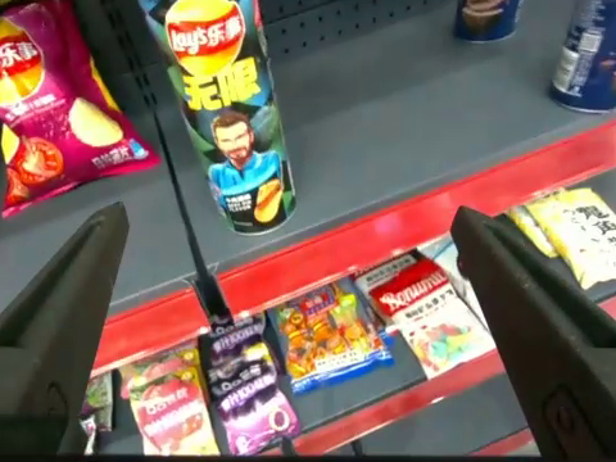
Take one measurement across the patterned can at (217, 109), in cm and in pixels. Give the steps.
Physical size ≈ 6.0 cm
Edges: (185, 122), (272, 89)
Apparent size = sqrt((272 - 185)^2 + (122 - 89)^2) = 93 px
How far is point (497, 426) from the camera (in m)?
0.90
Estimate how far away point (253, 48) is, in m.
0.24
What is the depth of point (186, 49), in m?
0.23
